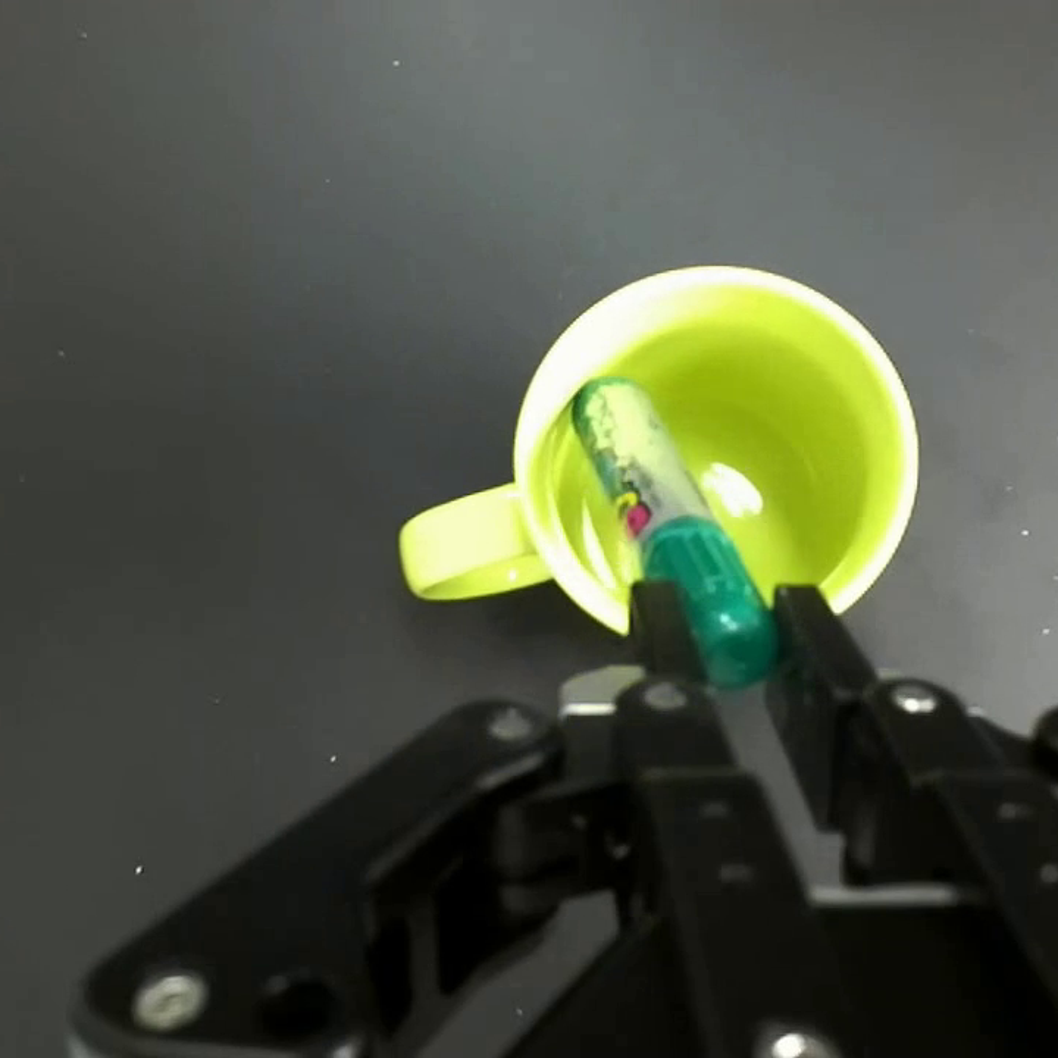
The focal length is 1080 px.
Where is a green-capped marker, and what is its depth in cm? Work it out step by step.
Pixel: (686, 553)
Endpoints: (639, 551), (709, 511)
Apparent size = sqrt((709 - 639)^2 + (551 - 511)^2) = 81 px
Actual size: about 1.5 cm
Distance = focal length * actual size / apparent size = 1080 * 1.5 / 81 = 20.0 cm
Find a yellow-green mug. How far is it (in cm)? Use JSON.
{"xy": [764, 372], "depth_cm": 24.7}
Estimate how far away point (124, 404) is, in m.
0.352
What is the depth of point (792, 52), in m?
0.341
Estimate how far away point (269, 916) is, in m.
0.091
